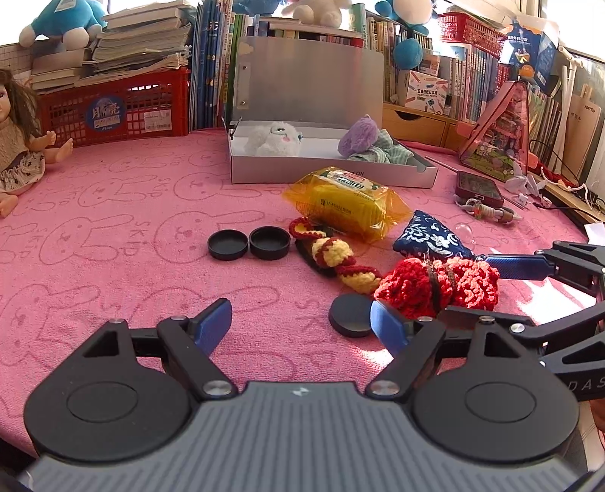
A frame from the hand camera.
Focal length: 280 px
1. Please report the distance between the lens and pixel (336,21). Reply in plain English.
Pixel (336,21) sits about 48.8 cm away.
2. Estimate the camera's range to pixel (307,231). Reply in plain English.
Its depth is about 24.1 cm.
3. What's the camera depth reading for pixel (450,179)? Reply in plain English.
It's 45.6 cm away.
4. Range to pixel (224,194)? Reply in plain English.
It's 30.5 cm away.
